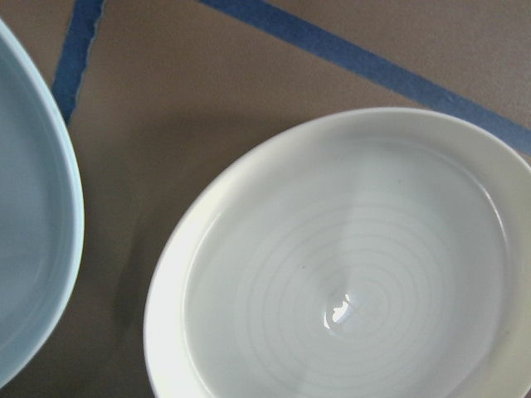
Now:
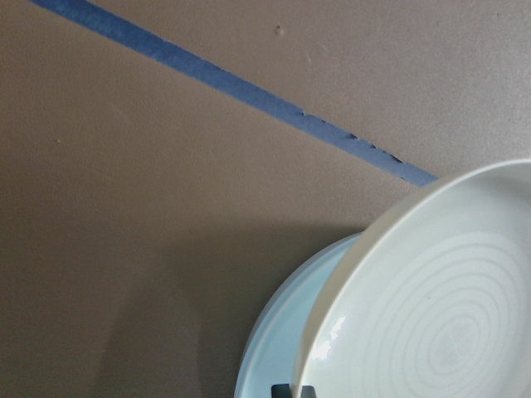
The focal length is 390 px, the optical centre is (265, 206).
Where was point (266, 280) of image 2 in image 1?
out of view
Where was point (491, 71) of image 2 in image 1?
out of view
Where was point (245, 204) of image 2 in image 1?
out of view
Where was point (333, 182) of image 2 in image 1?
out of view
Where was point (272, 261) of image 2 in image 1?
out of view
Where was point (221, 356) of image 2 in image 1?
out of view
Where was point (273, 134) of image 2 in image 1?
out of view
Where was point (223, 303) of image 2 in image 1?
out of view
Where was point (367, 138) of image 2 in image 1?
out of view
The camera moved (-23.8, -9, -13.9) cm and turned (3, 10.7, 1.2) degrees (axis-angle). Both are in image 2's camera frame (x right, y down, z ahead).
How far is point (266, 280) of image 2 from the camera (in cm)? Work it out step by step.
Same point in image 1: out of view, so can't triangulate
Depth by eye ≈ 20.9 cm
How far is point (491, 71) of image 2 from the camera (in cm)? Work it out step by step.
Same point in image 1: out of view, so can't triangulate
Depth by eye ≈ 23.7 cm
